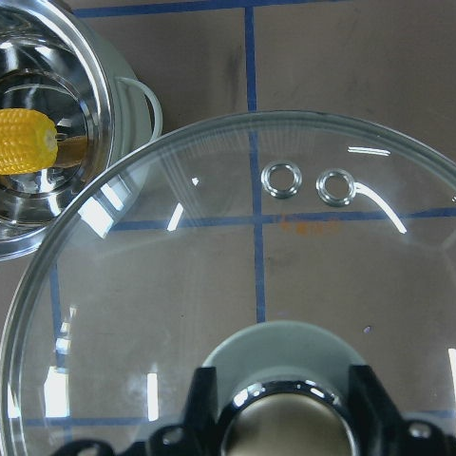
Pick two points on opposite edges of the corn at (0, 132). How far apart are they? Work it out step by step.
Actual size: about 5.7 cm
Opposite edges: (0, 109), (0, 174)
Apparent size = 174 - 109 = 65 px
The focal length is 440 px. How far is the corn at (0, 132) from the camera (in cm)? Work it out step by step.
Distance = focal length * actual size / apparent size = 440 * 5.7 / 65 = 38.6 cm
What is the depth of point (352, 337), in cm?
48.7
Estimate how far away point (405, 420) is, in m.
0.115
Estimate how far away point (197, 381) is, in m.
0.143
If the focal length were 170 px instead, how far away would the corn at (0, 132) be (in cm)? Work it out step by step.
Distance = focal length * actual size / apparent size = 170 * 5.7 / 65 = 14.9 cm
